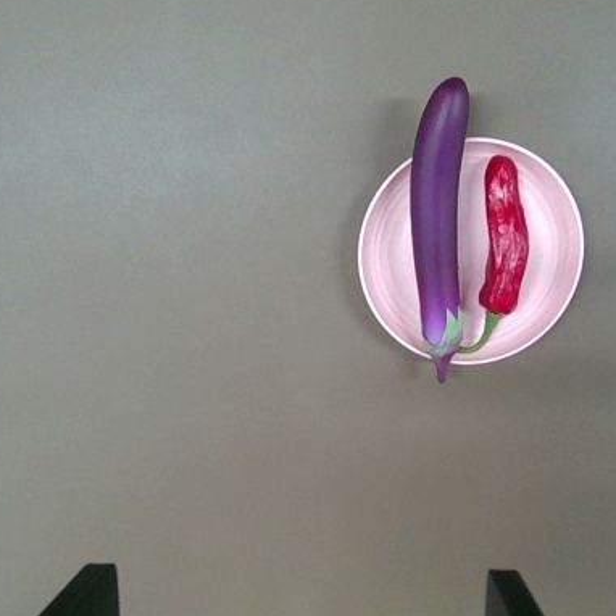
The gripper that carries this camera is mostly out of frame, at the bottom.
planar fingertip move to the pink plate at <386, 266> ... Right: 2.0 inches and up: 4.7 inches.
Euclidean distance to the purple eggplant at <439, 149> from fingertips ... 16.3 inches.
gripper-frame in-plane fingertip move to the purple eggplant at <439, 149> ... Right: 3.4 inches and up: 8.1 inches.
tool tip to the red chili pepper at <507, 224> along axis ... 15.3 inches.
